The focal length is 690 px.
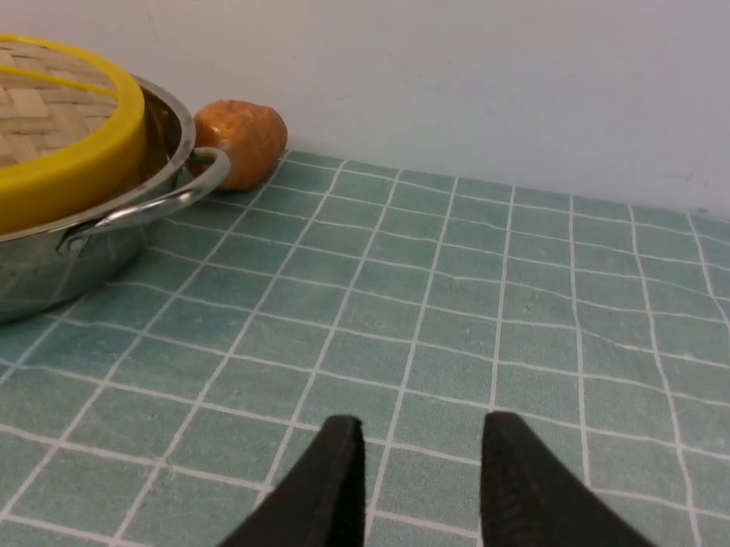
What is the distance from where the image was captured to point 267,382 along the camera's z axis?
368 mm

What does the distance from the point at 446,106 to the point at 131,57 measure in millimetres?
269

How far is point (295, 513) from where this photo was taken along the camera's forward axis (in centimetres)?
8.3

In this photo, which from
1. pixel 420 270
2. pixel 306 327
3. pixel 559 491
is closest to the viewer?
pixel 559 491

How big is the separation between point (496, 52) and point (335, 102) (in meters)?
0.14

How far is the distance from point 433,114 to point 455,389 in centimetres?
28.1

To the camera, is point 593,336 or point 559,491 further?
point 593,336

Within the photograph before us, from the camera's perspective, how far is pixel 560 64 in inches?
20.99

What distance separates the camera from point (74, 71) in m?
0.46

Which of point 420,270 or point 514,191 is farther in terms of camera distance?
point 514,191

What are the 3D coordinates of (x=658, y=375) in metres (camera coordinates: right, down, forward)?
(0.173, 0.060, 0.398)

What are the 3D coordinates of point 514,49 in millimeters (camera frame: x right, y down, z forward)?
(116, -174, 533)

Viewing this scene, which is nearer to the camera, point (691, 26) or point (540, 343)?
point (540, 343)

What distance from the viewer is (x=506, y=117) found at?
22.25 inches

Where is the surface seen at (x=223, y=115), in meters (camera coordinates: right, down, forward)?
(-0.102, -0.115, 0.510)

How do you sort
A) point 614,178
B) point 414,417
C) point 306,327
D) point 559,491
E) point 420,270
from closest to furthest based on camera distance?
point 559,491 → point 414,417 → point 306,327 → point 420,270 → point 614,178

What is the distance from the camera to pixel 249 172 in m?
0.53

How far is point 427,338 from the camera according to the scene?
41.0 cm

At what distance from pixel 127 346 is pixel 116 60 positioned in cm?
32.1

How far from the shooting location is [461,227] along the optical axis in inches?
20.79

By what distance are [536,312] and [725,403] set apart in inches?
4.76

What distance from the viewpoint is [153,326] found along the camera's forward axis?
15.76 inches

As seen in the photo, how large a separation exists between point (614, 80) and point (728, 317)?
20.2cm
